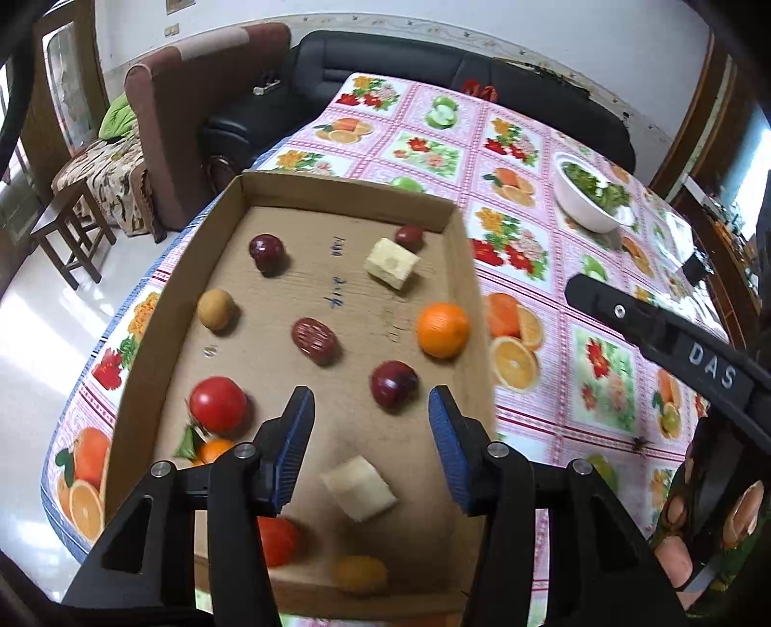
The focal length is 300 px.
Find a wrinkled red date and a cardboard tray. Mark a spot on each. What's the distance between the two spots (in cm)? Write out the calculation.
Wrinkled red date: at (314, 338), depth ≈ 17.7 cm
Cardboard tray: at (330, 223), depth ≈ 25.9 cm
Difference across the image ≈ 9.8 cm
Depth difference = 25.9 − 17.7 = 8.2 cm
Distance = √(difference across the image² + depth difference²) = √(9.8² + 8.2²) = 12.8 cm
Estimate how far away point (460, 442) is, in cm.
8.3
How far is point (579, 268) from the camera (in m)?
0.28
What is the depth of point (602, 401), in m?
0.20
